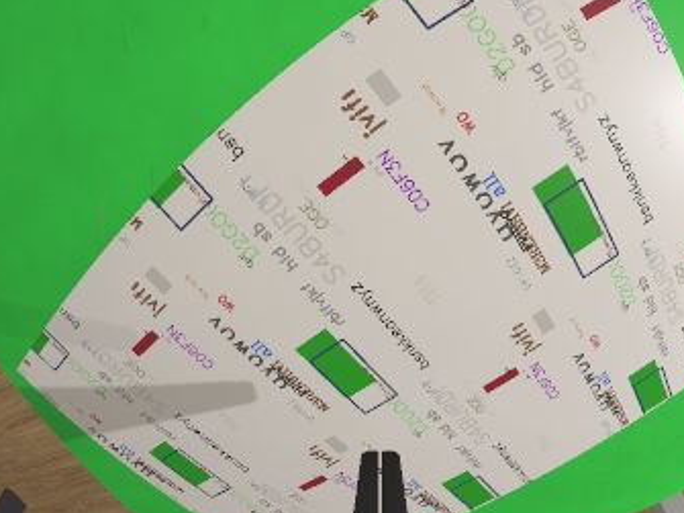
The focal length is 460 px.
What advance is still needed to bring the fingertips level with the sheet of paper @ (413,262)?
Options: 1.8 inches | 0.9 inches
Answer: 1.8 inches
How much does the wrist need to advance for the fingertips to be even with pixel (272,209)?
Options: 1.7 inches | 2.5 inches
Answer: 1.7 inches
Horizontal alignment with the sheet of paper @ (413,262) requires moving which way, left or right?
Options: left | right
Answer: right
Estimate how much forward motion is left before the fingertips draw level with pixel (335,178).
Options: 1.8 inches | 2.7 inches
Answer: 1.8 inches
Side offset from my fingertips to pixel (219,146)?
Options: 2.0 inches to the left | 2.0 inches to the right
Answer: 2.0 inches to the left
